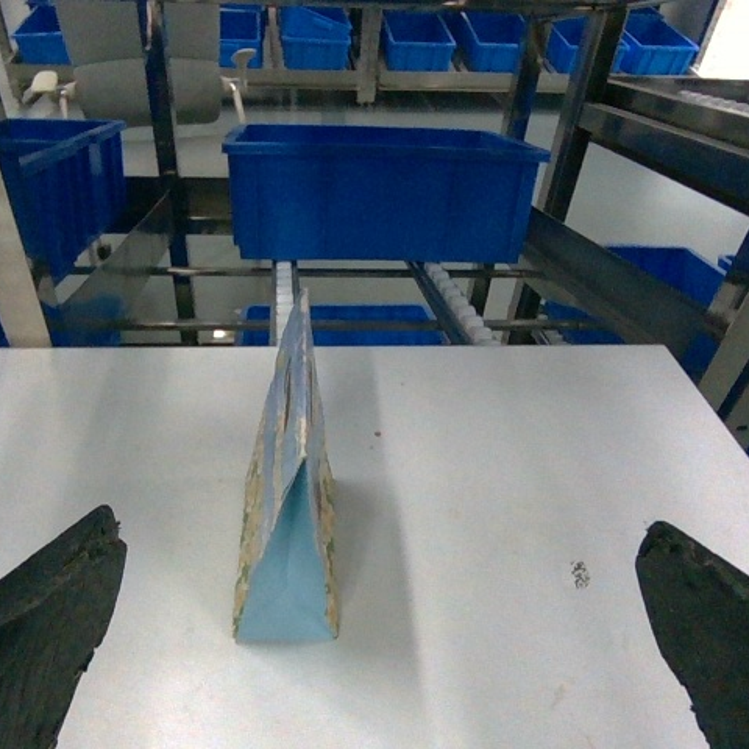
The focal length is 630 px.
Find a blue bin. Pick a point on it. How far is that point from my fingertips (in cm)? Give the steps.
Where the fingertips would meet: at (382, 528), depth ≈ 10.1 cm
Blue bin: at (319, 191), depth ≈ 88.4 cm
Forward = object depth - fingertip depth = 88.4 - 10.1 = 78.3 cm
Right of the fingertips ≈ -2.0 cm
Down from the fingertips ≈ -30.2 cm
Total distance = √(forward² + right² + down²) = √(78.3² + (-2.0)² + (-30.2)²) = 83.9 cm
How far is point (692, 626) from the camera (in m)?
0.087
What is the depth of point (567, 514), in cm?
41.3
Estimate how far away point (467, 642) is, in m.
0.339
